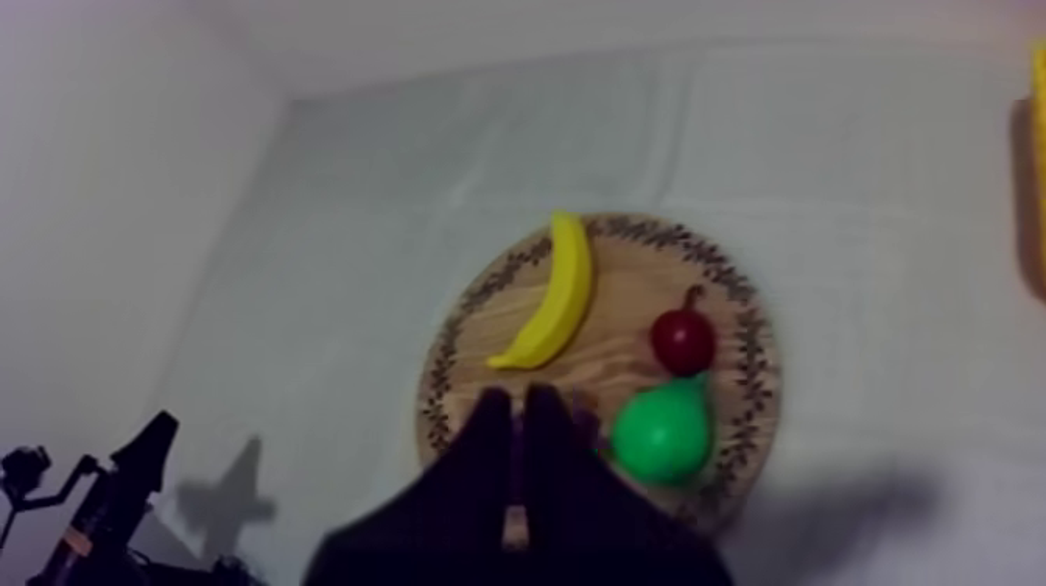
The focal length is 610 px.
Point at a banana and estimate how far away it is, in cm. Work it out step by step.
Pixel: (554, 295)
Edges: (522, 368), (584, 230)
Size in the image = sqrt((584 - 522)**2 + (368 - 230)**2) = 151 px
Actual size ~ 12.5 cm
Distance = focal length * actual size / size in the image = 610 * 12.5 / 151 = 50.5 cm
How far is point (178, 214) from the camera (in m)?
0.802
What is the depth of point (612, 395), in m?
0.463
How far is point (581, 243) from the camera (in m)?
0.499
